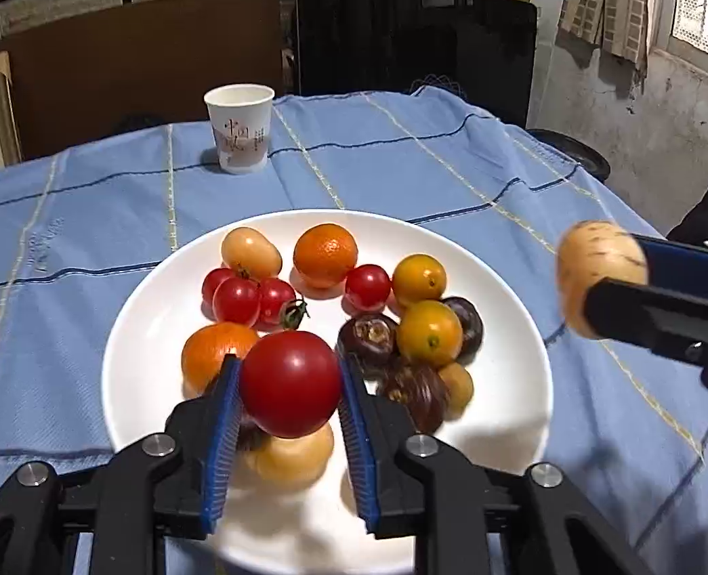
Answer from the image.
Checking: how far is the white plate at (498,361) from the tomato at (291,385)? Roughly is fine.
189 mm

In this picture, how far from the camera is point (450,9)? Roughly is fine.
1156 mm

Does the white plate at (498,361) lie farther from the camera than the tomato at (291,385)? Reply YES or NO.
YES

